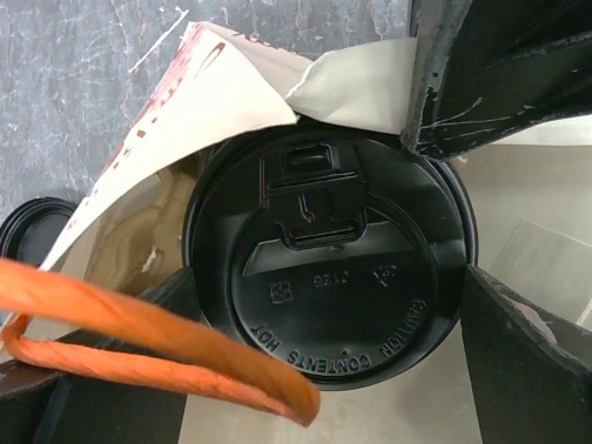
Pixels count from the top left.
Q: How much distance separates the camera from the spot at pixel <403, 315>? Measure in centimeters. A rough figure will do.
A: Roughly 14 centimeters.
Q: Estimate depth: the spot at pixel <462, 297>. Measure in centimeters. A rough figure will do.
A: Roughly 14 centimeters.
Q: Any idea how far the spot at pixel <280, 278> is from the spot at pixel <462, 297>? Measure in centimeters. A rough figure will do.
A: Roughly 5 centimeters.
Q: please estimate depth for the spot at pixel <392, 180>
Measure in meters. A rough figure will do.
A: Roughly 0.14 meters.
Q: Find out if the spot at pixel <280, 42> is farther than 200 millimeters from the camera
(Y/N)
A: Y.
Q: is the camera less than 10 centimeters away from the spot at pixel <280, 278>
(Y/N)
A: N.
